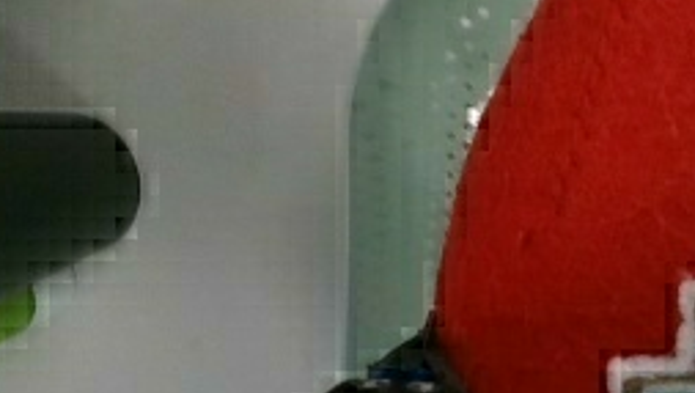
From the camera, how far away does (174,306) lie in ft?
1.120

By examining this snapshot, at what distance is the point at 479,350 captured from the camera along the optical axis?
5.19 inches

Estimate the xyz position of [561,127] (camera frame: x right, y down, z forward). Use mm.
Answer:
(32, -10, 126)

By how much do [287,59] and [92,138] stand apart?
0.081 m

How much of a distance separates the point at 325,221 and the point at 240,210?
34mm

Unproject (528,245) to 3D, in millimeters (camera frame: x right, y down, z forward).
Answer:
(28, 8, 129)

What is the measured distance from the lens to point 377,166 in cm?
33.4

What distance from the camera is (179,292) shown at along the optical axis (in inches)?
13.45

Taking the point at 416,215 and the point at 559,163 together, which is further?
the point at 416,215

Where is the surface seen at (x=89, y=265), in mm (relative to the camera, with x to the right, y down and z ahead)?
(-101, 27, 343)

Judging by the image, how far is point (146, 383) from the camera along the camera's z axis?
0.340 meters

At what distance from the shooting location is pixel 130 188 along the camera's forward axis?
33.9cm

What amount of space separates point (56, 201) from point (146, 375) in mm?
82

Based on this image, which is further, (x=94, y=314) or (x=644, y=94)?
(x=94, y=314)

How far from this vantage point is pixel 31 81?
0.348 m

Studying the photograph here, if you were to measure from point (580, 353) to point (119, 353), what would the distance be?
250 millimetres

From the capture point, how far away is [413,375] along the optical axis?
134mm

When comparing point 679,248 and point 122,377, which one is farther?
point 122,377

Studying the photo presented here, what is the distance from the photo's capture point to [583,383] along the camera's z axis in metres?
0.127

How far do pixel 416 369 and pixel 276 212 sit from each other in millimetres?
212

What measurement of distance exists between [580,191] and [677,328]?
0.084 ft
